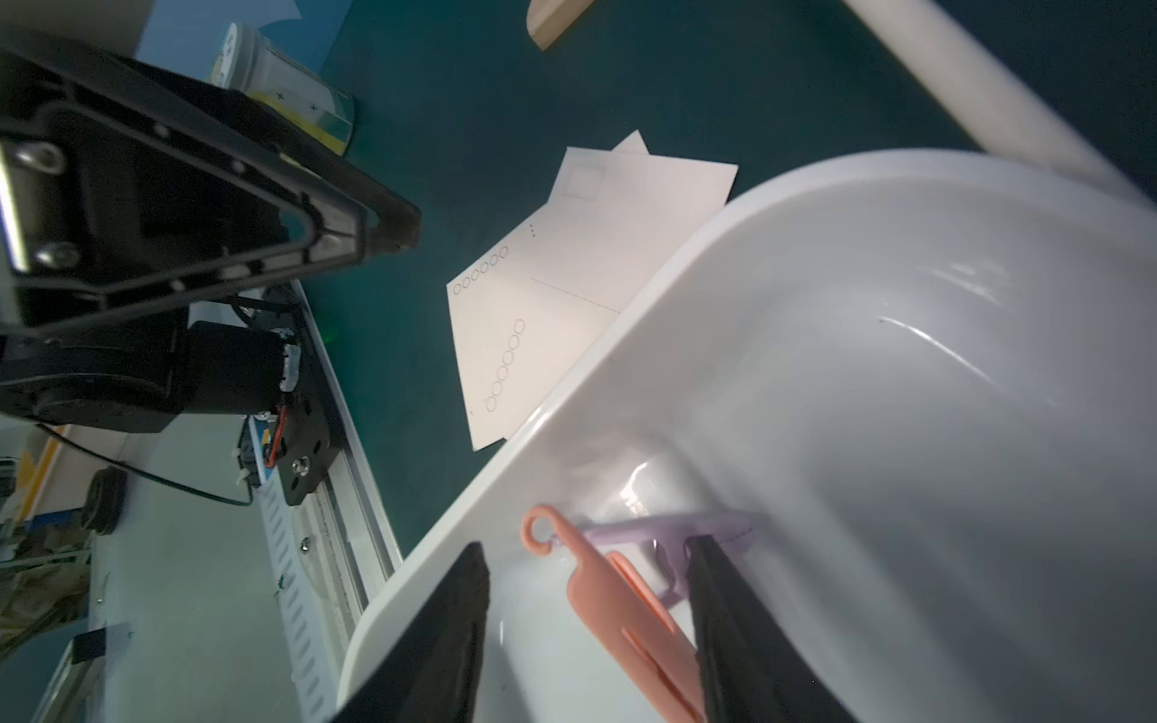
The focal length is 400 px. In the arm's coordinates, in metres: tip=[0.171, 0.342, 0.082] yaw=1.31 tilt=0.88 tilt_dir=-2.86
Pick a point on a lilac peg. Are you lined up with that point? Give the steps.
Lilac peg: pixel (631, 532)
Where the gripper would land if lowered straight down: (582, 570)
Error right in the image ~ -0.011 m, ignoring height (the point only appears right of the landing spot because of the viewpoint)
Error up in the image ~ 0.000 m
Image right, in the arm's axes = (cos(yaw), sin(yaw)) = (cos(1.31), sin(1.31)) = (0.258, 0.966)
Image up, in the arm's axes = (-sin(yaw), cos(yaw)) = (-0.966, 0.258)
Move = error right * image right + error up * image up = -0.011 * (0.258, 0.966) + 0.000 * (-0.966, 0.258) = (-0.003, -0.011) m
Goal = tip + move = (0.171, 0.342) + (-0.003, -0.011) = (0.168, 0.331) m
Length of the move = sqrt((-0.003)**2 + (-0.011)**2) = 0.011 m
Lined up (within 0.02 m)? 0.011 < 0.02, so yes
